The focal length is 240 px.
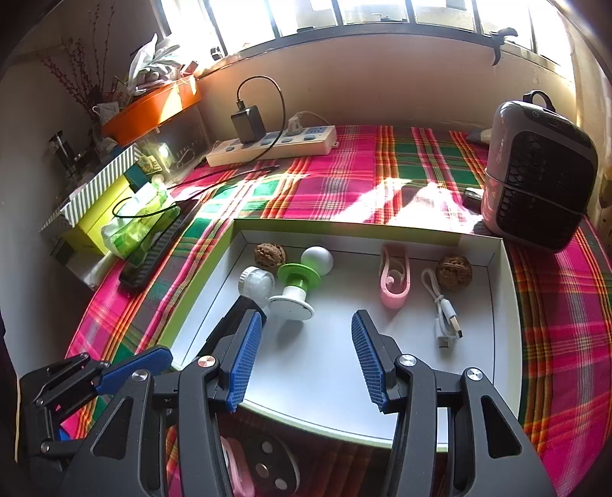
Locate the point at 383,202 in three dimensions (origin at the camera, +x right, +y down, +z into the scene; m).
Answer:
(0.086, -0.058, 0.240)

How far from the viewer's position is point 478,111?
0.980 feet

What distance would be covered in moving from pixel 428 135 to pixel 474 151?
0.090 meters

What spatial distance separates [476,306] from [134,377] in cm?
21.0

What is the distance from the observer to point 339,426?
118 mm

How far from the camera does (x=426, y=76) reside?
0.985ft

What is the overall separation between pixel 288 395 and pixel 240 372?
8.0 centimetres

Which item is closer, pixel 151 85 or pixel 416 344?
pixel 416 344

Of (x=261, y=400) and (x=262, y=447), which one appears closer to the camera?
(x=262, y=447)

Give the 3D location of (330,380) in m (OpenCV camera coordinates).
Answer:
(0.018, 0.082, 0.140)

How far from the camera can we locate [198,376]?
2.66 inches

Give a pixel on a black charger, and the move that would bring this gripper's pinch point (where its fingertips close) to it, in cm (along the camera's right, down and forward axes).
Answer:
(249, 125), offset (-9.8, -26.9, 23.3)

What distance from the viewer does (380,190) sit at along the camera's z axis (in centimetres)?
25.6

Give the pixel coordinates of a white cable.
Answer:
[444,306]

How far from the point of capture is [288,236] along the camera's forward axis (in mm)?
212

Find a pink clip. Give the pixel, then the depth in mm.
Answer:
(394,280), 161 mm

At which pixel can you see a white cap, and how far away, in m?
(255, 282), 0.175 m

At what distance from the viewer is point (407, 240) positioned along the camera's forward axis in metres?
0.168

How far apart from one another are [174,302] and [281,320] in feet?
0.406

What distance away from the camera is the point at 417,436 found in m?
0.043

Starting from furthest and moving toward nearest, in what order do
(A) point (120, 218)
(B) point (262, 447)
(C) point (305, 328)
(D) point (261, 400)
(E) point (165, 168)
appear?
(E) point (165, 168), (A) point (120, 218), (C) point (305, 328), (D) point (261, 400), (B) point (262, 447)
